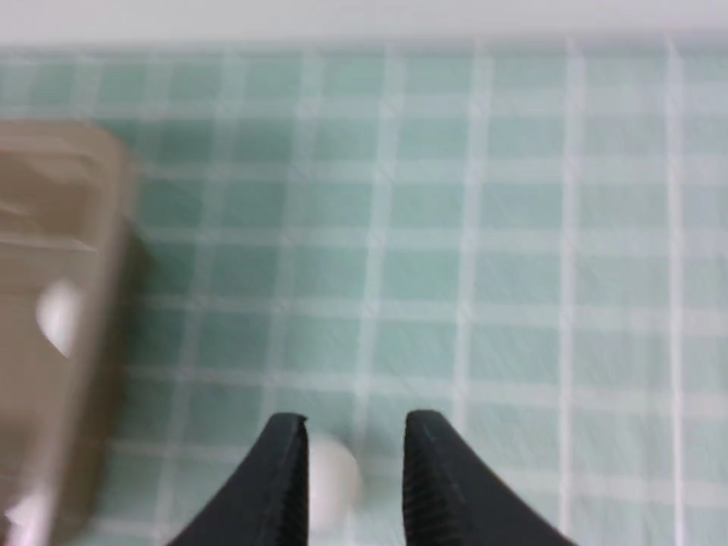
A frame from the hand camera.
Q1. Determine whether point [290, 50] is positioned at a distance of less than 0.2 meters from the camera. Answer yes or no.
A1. No

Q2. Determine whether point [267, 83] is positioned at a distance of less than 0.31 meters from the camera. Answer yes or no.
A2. No

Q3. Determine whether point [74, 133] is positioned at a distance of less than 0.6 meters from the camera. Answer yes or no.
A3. Yes

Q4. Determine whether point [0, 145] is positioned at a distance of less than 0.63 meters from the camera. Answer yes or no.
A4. Yes

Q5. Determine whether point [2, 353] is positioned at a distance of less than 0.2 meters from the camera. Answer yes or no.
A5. No

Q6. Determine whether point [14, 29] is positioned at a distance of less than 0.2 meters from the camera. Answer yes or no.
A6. No

